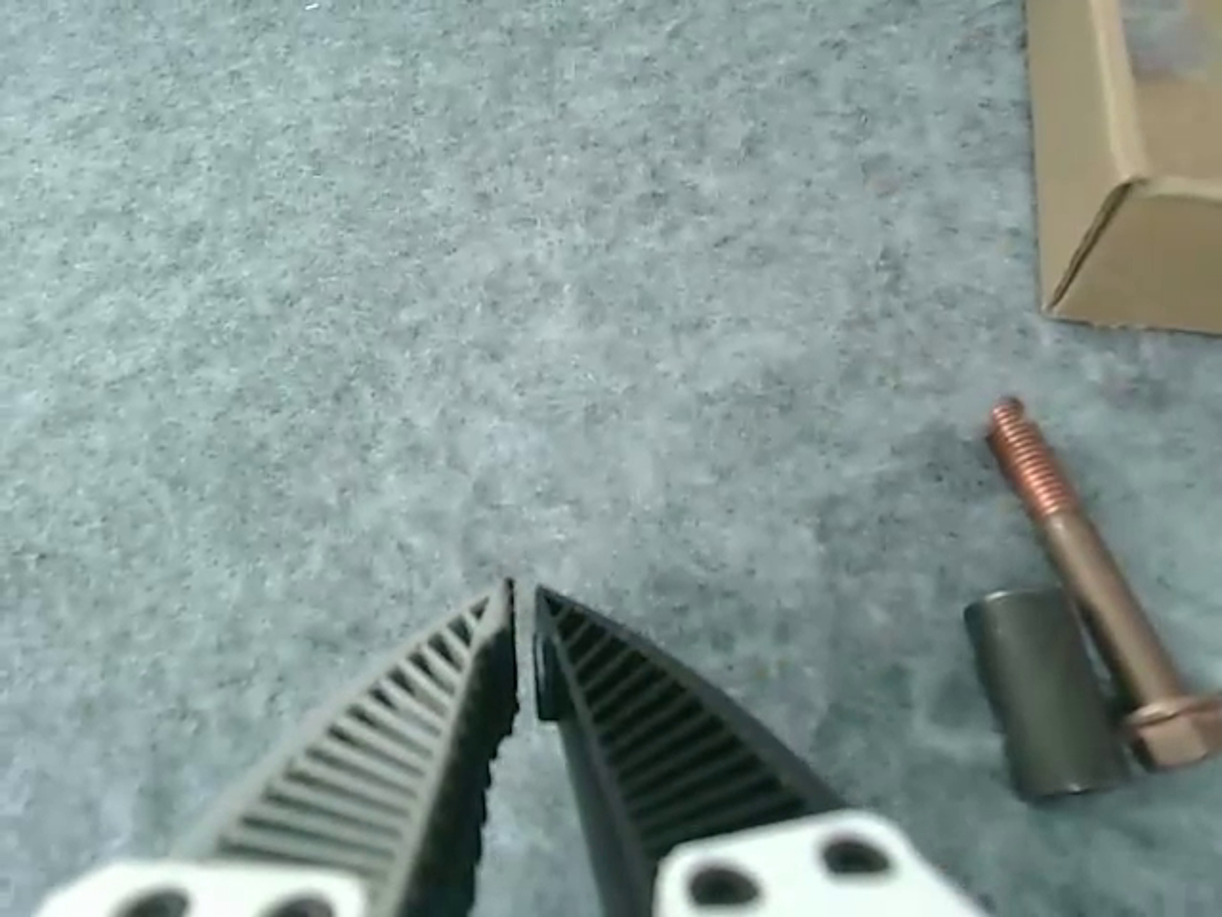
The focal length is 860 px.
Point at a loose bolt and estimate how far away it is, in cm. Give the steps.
Location: (1083, 574)
Opposite edges: (1042, 432), (1195, 761)
Apparent size = sqrt((1195 - 1042)^2 + (761 - 432)^2) = 363 px
Physical size ≈ 6.5 cm
Distance from the camera = focal length * physical size / apparent size = 860 * 6.5 / 363 = 15.4 cm
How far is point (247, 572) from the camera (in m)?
0.181
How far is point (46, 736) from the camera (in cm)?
17.4
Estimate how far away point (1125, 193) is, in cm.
16.3
